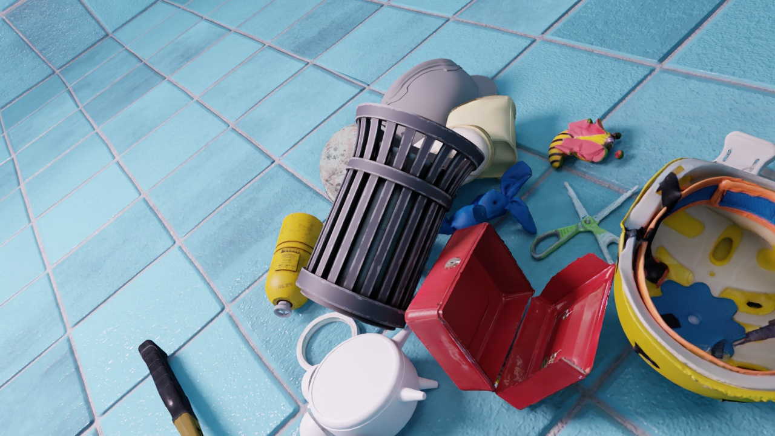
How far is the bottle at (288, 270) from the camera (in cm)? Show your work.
Edges: (302, 213), (281, 317)
Physical span ≈ 16.2 cm
Span in the image = √((302 - 281)² + (317 - 213)²) = 106 px
Focal length ≈ 560 px
Distance = focal length · physical span / span in the image = 560 · 16.2 / 106 = 85.6 cm
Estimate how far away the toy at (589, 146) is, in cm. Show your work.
Edges: (548, 148), (621, 136)
Physical span ≈ 10.6 cm
Span in the image = √((621 - 548)² + (148 - 136)²) = 74 px
Distance = focal length · physical span / span in the image = 560 · 10.6 / 74 = 80.2 cm
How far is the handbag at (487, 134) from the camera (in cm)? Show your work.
Edges: (481, 97), (481, 178)
Physical span ≈ 12.6 cm
Span in the image = 178 - 97 = 81 px
Distance = focal length · physical span / span in the image = 560 · 12.6 / 81 = 87.1 cm
